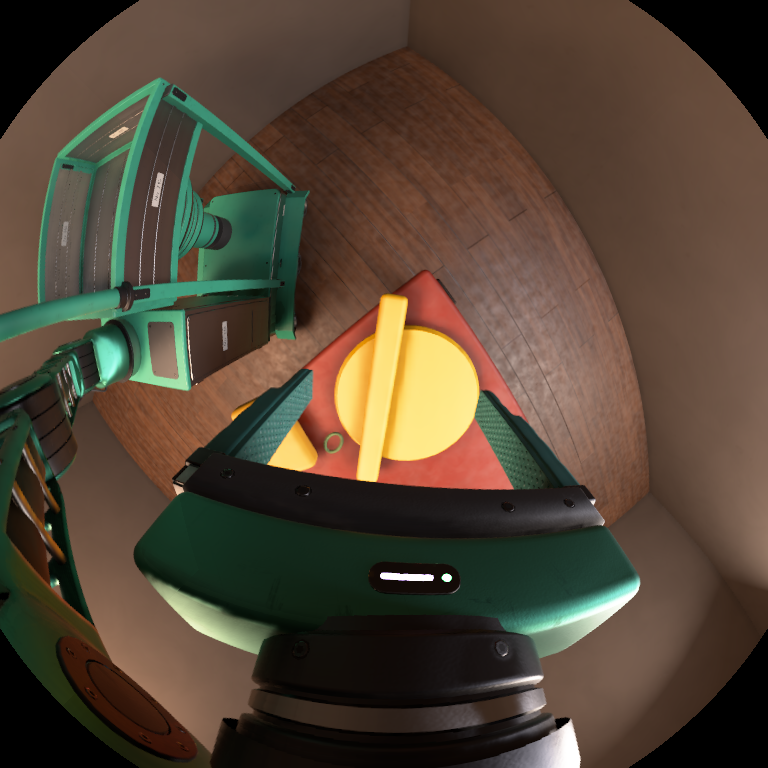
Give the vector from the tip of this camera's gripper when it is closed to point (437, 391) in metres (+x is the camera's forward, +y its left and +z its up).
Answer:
(0.349, -0.101, -0.008)

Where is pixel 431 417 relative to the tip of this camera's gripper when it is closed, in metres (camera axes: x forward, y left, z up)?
(0.369, -0.092, -0.064)

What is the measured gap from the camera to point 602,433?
4.783 ft

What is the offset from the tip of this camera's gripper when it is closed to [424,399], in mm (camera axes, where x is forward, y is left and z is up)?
(356, -75, -24)

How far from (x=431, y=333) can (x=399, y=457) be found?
0.943ft

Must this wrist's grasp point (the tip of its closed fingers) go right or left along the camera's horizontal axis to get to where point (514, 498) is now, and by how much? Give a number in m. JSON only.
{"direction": "right", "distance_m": 0.031}

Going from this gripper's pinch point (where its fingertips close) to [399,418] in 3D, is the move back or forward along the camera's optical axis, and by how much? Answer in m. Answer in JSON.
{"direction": "forward", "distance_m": 0.371}

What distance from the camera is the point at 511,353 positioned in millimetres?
1302

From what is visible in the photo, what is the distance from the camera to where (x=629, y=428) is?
1.45 meters

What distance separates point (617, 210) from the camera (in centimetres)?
71.7

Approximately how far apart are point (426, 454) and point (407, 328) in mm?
287

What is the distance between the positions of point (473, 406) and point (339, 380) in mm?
288

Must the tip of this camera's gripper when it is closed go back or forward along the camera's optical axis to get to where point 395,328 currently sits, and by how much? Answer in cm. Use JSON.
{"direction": "forward", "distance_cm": 28.3}

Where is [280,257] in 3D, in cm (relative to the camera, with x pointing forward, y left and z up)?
(103.5, 44.4, 54.3)

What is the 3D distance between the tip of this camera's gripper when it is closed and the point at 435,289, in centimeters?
37.0

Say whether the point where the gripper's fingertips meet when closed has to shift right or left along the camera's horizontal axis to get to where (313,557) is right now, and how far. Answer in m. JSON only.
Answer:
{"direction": "left", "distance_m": 0.024}

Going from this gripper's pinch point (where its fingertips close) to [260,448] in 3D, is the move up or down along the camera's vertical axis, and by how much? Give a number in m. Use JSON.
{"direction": "down", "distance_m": 0.022}

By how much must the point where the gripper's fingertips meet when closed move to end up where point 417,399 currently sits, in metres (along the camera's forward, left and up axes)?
(0.356, -0.060, -0.024)

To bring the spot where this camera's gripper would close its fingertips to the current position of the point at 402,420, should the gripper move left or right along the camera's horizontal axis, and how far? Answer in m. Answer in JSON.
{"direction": "right", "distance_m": 0.030}

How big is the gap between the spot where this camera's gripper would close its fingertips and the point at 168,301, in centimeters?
52.0
